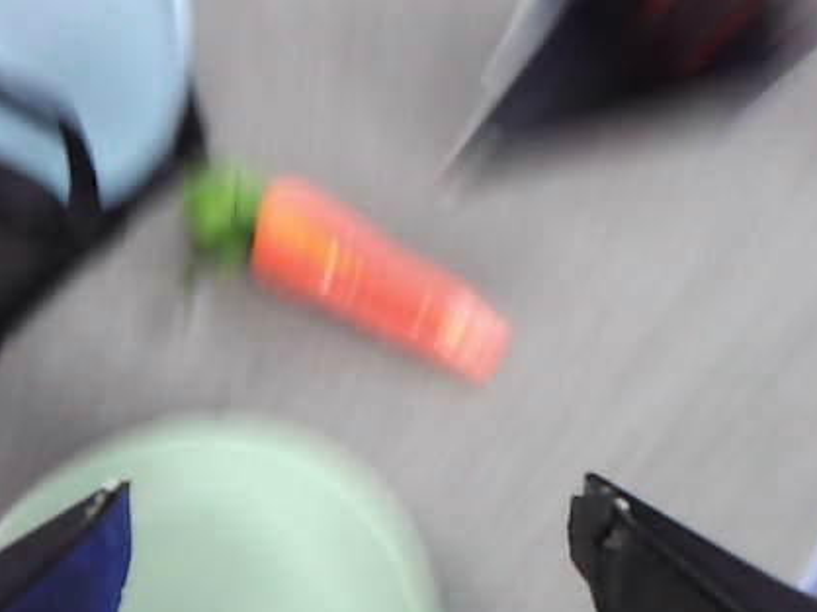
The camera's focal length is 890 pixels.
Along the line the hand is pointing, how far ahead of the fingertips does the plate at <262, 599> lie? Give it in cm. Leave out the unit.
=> 19.7
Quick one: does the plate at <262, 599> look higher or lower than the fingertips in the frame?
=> lower
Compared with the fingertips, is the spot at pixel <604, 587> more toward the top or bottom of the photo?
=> bottom
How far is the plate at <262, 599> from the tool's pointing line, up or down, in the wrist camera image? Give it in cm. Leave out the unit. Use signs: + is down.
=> 16.7
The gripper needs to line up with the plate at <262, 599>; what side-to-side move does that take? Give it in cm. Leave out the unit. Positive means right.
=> -3.9
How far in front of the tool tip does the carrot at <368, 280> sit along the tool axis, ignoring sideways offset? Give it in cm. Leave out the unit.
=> 31.1
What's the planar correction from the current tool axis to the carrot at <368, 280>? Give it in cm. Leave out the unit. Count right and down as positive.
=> (0.7, 6.2)
